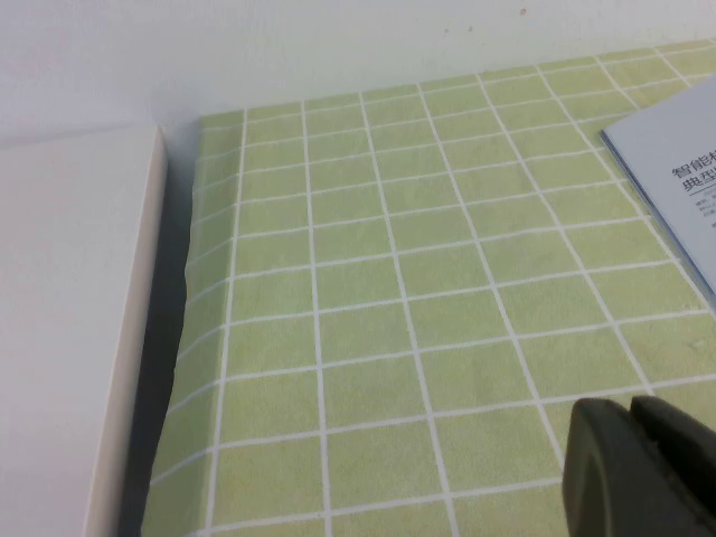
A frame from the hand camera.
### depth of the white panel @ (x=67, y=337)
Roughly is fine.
Roughly 16 in

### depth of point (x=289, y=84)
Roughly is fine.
Roughly 23 in

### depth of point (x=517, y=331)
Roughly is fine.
Roughly 14 in

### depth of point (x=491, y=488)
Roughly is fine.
Roughly 11 in

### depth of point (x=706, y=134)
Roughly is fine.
Roughly 19 in

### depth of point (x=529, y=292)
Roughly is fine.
Roughly 15 in

